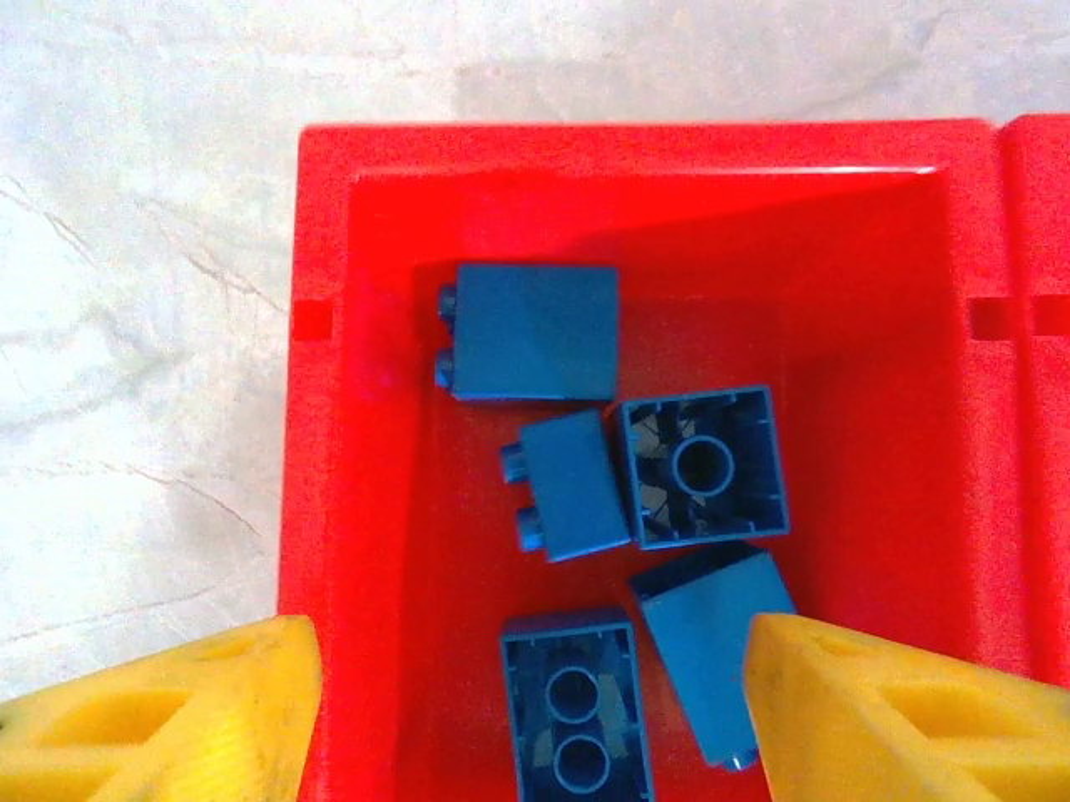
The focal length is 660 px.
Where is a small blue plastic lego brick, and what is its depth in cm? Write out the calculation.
Pixel: (577, 725)
Opposite edges: (511, 718), (640, 703)
Size in pixels = sqrt((640 - 511)**2 + (718 - 703)**2) = 130 px
True size ~ 3.1 cm
Distance from the camera = focal length * true size / size in pixels = 660 * 3.1 / 130 = 15.7 cm
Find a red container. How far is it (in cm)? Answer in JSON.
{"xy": [823, 263], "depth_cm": 15.2}
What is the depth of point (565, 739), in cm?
15.2
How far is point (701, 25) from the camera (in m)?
0.20
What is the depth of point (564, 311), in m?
0.15
